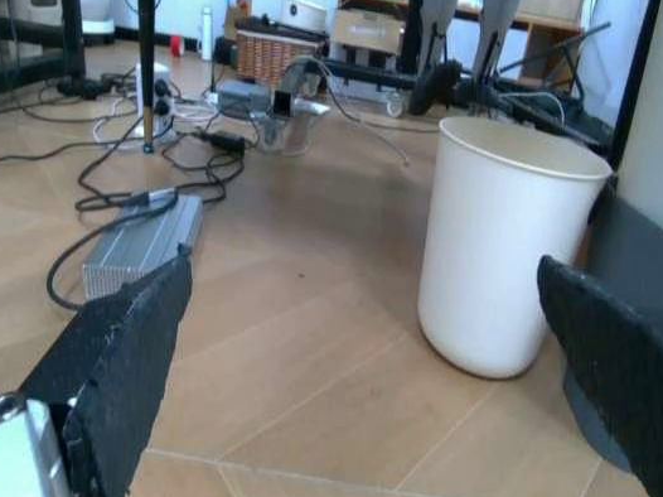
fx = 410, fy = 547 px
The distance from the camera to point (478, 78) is 131.7 cm.
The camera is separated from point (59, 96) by 141.5 cm.
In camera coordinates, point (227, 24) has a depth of 230.2 cm.
